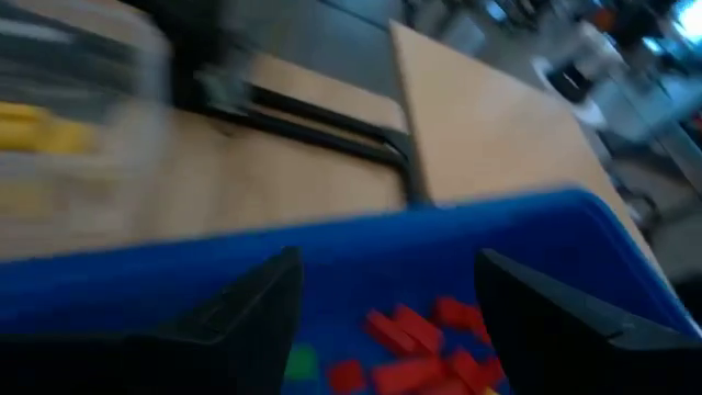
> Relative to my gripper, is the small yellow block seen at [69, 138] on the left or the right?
Left.
